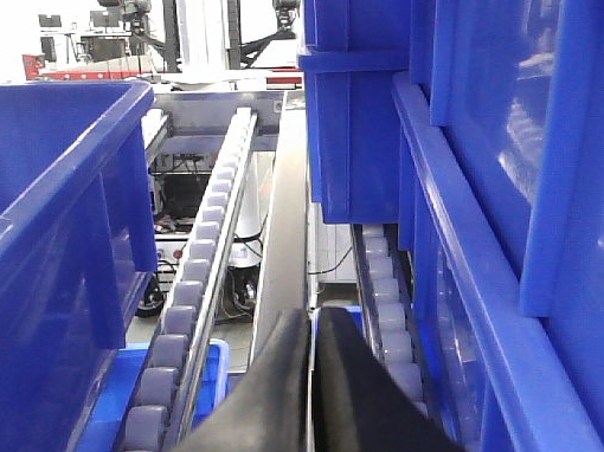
What distance is the point at (34,236) from the camera at?
A. 9.7 cm
B. 6.0 cm
C. 24.9 cm
D. 15.5 cm
C. 24.9 cm
Let me check the distance from the point at (50,327) to the point at (1,347).
A. 10.4 cm
B. 18.9 cm
C. 5.7 cm
C. 5.7 cm
For the log: distance between the point at (351,15) and the point at (34,236)?
A. 49.6 cm
B. 72.6 cm
C. 33.9 cm
D. 106.4 cm
C. 33.9 cm
What's the extra depth of the point at (1,347) beyond the point at (569,217)?
A. 8.6 cm
B. 5.2 cm
A. 8.6 cm
At what distance from the camera does the point at (351,15) appear?
A. 34.0 cm
B. 49.0 cm
B. 49.0 cm
Next, the distance between the point at (374,237) and the point at (569,217).
A. 41.9 cm
B. 21.7 cm
A. 41.9 cm
Could you check which is nearer to the camera, the point at (374,237) or the point at (50,327)?
A. the point at (374,237)
B. the point at (50,327)
B. the point at (50,327)
